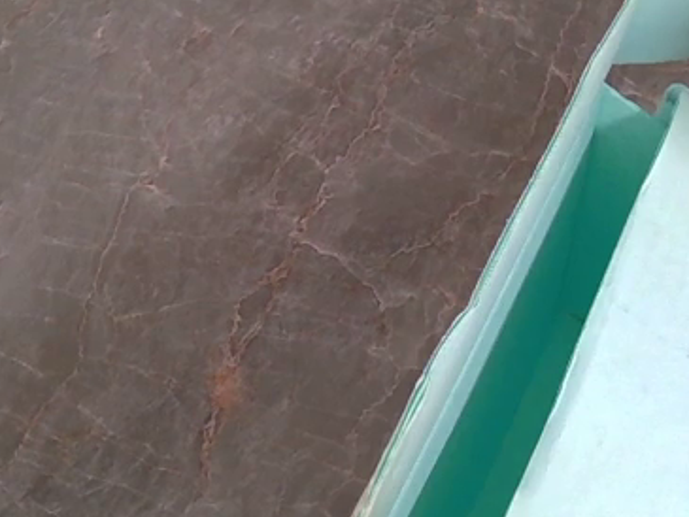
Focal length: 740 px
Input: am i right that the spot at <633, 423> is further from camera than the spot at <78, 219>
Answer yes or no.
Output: No.
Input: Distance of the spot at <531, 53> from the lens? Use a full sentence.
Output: From the lens, the spot at <531, 53> is about 13.0 inches away.
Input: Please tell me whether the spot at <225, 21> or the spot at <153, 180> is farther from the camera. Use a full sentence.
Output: Checking the spot at <225, 21> against the spot at <153, 180>, the farther from the camera turns out to be the spot at <225, 21>.
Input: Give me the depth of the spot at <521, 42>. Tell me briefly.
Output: The camera depth at the spot at <521, 42> is 13.1 inches.
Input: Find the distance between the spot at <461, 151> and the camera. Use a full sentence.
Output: The camera is separated from the spot at <461, 151> by 11.8 inches.
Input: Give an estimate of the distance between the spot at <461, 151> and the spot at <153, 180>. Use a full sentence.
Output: The direct distance between the spot at <461, 151> and the spot at <153, 180> works out to 4.8 inches.
